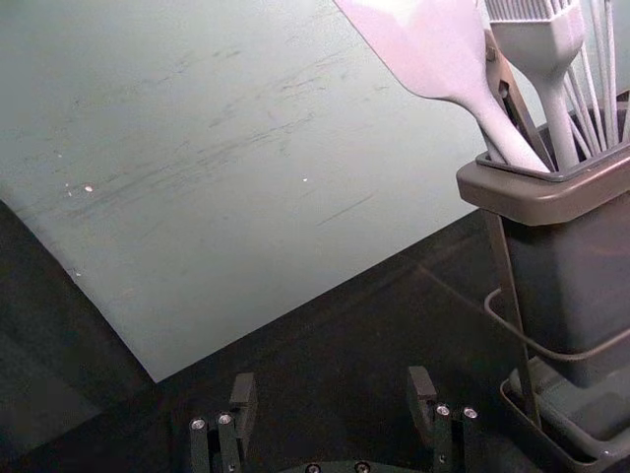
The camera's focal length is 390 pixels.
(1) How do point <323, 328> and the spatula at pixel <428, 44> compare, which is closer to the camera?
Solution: spatula at pixel <428, 44>
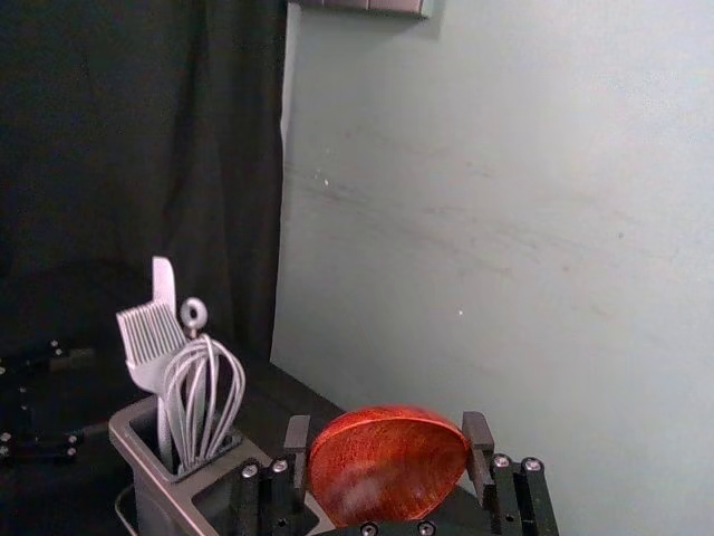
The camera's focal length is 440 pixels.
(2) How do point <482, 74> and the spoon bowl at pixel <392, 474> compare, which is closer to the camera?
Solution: spoon bowl at pixel <392, 474>
